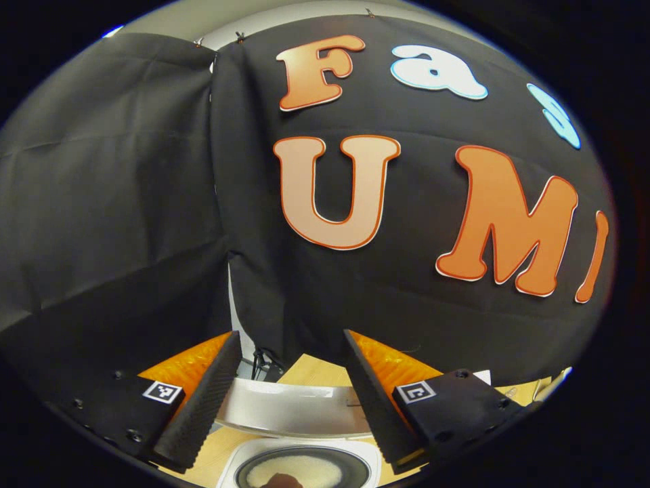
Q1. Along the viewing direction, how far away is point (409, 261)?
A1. 47.2 centimeters

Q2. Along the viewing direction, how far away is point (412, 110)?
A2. 37.4 centimeters

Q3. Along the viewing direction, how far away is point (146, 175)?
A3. 39.9 centimeters

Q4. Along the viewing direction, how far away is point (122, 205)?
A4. 33.8 centimeters

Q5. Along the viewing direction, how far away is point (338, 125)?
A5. 47.0 centimeters

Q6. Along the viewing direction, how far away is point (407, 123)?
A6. 39.2 centimeters

